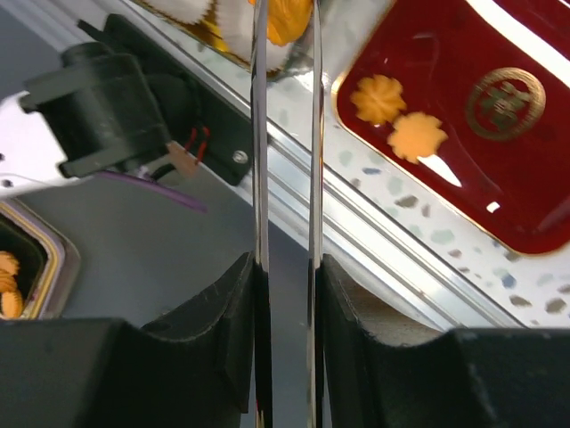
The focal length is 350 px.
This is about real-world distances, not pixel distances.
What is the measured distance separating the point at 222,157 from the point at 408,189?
0.191 metres

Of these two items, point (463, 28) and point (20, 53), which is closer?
point (463, 28)

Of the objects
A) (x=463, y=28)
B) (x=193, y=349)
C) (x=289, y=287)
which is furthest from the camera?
(x=289, y=287)

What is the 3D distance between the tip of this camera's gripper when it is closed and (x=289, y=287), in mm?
277

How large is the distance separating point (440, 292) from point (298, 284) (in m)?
0.155

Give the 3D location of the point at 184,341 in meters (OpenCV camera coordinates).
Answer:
(-0.013, 0.015, 0.042)

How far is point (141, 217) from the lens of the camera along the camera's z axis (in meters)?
0.444

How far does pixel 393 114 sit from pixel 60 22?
359mm

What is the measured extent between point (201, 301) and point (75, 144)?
204 mm

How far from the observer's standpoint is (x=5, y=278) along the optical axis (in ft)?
1.696

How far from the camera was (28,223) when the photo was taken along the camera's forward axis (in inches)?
19.10

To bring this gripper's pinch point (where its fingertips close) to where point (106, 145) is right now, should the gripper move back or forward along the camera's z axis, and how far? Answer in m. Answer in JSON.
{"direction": "forward", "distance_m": 0.085}

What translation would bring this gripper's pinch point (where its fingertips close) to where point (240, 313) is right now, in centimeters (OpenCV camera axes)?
(-1.1, 0.5, -6.5)

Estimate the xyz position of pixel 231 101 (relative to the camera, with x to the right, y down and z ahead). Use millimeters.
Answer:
(-61, -118, 348)

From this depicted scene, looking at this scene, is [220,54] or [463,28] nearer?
[463,28]

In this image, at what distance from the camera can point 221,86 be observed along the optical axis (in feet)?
1.136

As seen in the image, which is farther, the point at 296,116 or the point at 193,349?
the point at 296,116

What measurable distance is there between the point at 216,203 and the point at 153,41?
176 mm

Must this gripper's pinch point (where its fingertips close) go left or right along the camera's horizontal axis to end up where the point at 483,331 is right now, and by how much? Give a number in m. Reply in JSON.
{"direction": "right", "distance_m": 0.020}

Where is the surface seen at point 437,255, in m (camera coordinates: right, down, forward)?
(0.147, 0.036, 0.352)

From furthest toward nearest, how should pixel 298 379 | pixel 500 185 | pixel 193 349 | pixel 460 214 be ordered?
1. pixel 298 379
2. pixel 460 214
3. pixel 500 185
4. pixel 193 349

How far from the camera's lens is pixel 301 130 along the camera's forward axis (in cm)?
34.0

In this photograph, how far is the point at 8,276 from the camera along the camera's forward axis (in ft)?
1.699

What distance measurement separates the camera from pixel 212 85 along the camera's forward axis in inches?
13.68

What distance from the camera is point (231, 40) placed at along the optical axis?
30.1 centimetres

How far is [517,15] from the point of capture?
253mm

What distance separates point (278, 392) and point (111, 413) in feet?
1.726
